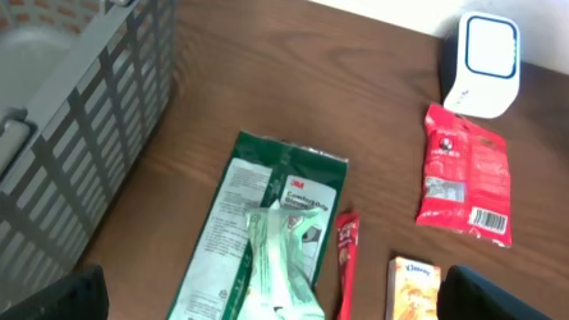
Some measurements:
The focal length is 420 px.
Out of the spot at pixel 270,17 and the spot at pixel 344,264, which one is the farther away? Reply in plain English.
Between the spot at pixel 270,17 and the spot at pixel 344,264, the more distant from the lens is the spot at pixel 270,17.
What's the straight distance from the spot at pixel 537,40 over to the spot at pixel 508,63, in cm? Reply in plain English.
The spot at pixel 537,40 and the spot at pixel 508,63 sit about 13.1cm from each other.
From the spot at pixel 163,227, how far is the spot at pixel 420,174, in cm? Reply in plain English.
The vector from the spot at pixel 163,227 to the spot at pixel 420,174 has a length of 32.4cm.
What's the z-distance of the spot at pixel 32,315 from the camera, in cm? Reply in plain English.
Looking through the camera, the spot at pixel 32,315 is about 7.1cm away.
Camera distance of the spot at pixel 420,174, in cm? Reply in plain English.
From the look of it, the spot at pixel 420,174 is 54.2cm from the camera.
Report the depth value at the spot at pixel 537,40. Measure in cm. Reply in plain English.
The distance from the camera to the spot at pixel 537,40 is 63.5cm.
